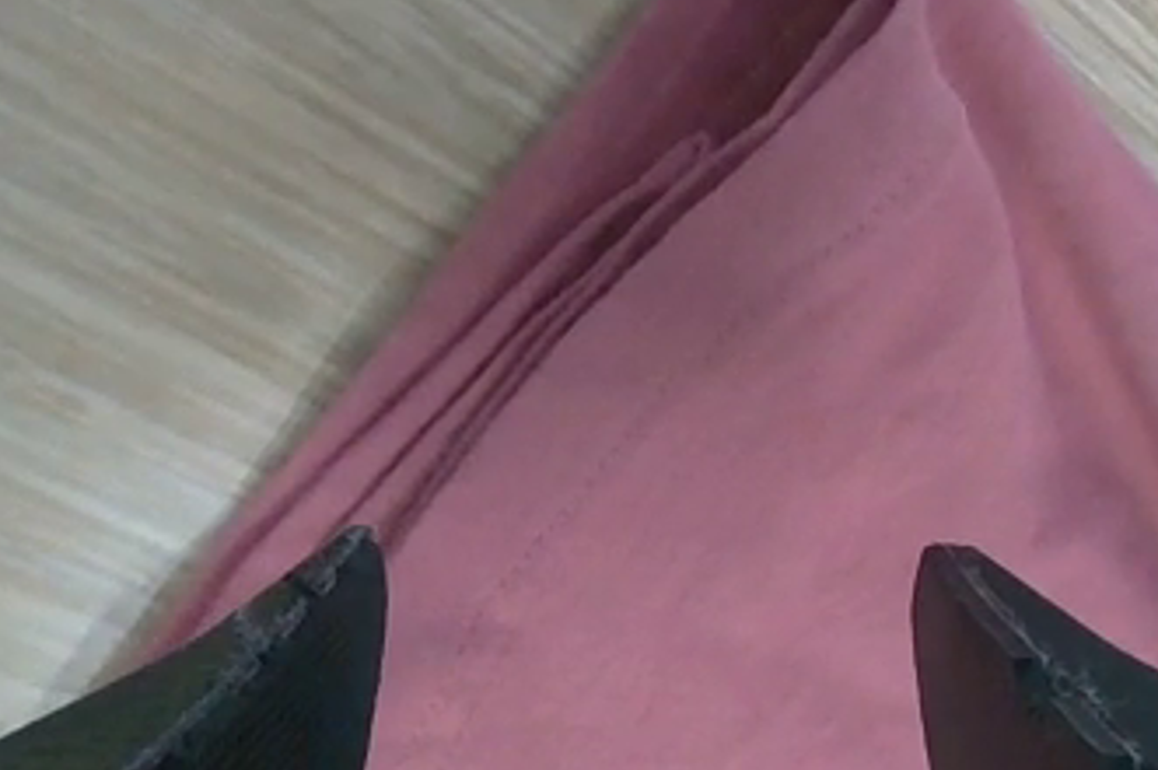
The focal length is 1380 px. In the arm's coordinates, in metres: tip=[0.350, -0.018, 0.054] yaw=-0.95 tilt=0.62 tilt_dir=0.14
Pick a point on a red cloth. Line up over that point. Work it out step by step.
Red cloth: at (830, 299)
Spot straight below the gripper: (569, 436)
Offset right in the image: about 0.035 m
Offset up in the image: about 0.017 m
Image right, in the arm's axes = (cos(yaw), sin(yaw)) = (cos(-0.95), sin(-0.95)) = (0.582, -0.813)
Image up, in the arm's axes = (-sin(yaw), cos(yaw)) = (0.813, 0.582)
Move = offset right * image right + offset up * image up = 0.035 * (0.582, -0.813) + 0.017 * (0.813, 0.582) = (0.034, -0.019) m
Goal = tip + move = (0.350, -0.018) + (0.034, -0.019) = (0.384, -0.037) m
Length of the move = sqrt(0.034^2 + (-0.019)^2) = 0.039 m
Lined up before moving (within 0.02 m)? 0.039 >= 0.02, so no
